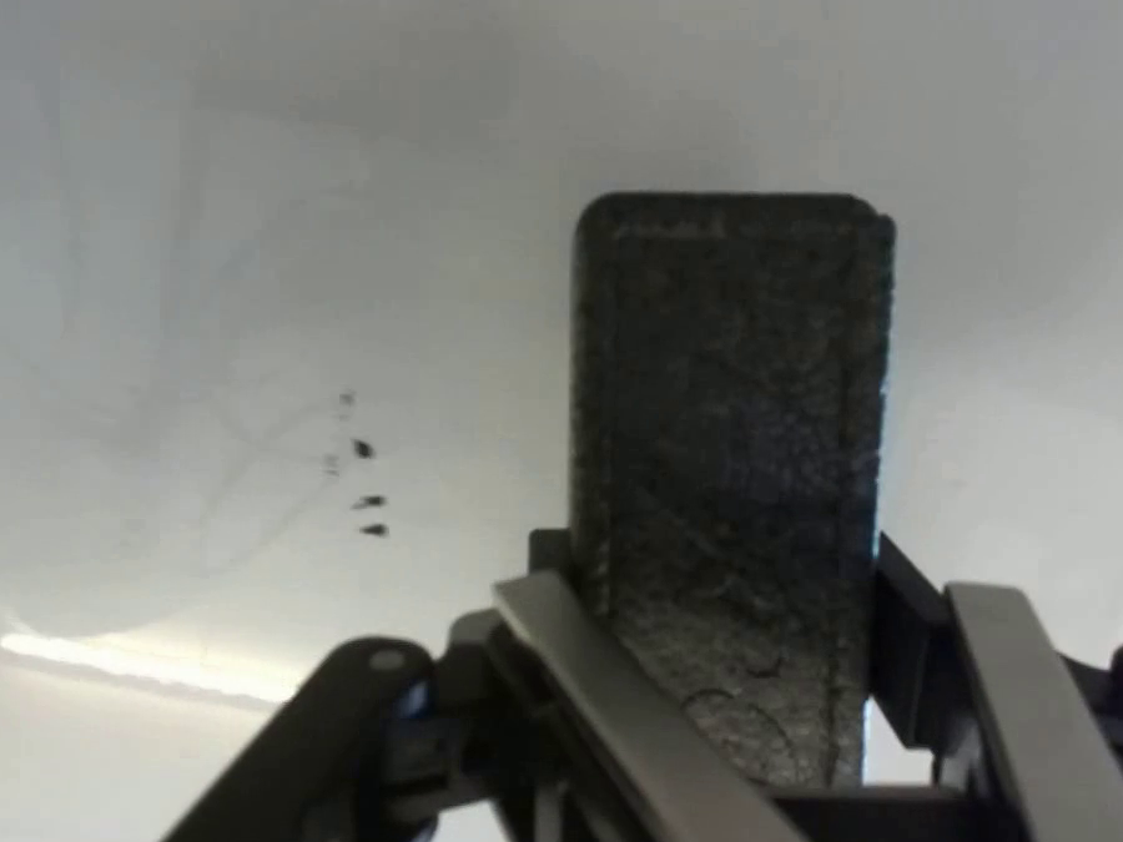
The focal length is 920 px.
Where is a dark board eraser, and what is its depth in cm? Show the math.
Position in the image: (726, 362)
Edges: (570, 482), (877, 493)
Apparent span = √((877 − 570)² + (493 − 482)²) = 307 px
Actual span ≈ 4.8 cm
Depth = focal length × actual span ÷ apparent span = 920 × 4.8 ÷ 307 = 14.4 cm
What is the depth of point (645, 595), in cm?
14.6
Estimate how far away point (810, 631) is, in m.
0.147
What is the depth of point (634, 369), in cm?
14.0
